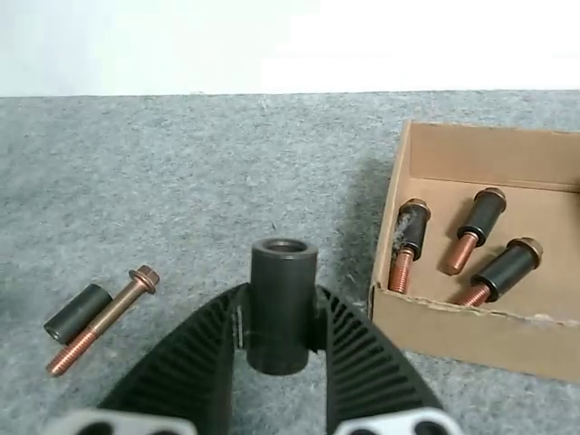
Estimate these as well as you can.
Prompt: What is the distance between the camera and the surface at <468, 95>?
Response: 413 millimeters

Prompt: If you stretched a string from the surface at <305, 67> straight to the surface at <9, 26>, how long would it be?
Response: 325 millimeters

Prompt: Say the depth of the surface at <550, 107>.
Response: 385 millimeters

